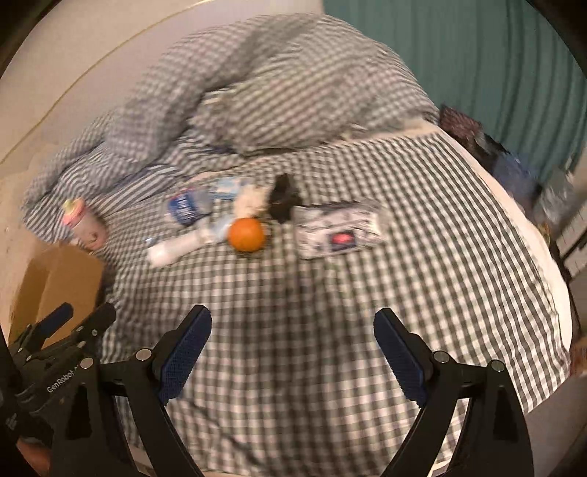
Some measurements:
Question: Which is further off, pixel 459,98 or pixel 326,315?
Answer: pixel 459,98

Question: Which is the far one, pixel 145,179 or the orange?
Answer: pixel 145,179

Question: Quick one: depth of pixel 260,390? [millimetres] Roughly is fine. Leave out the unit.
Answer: 213

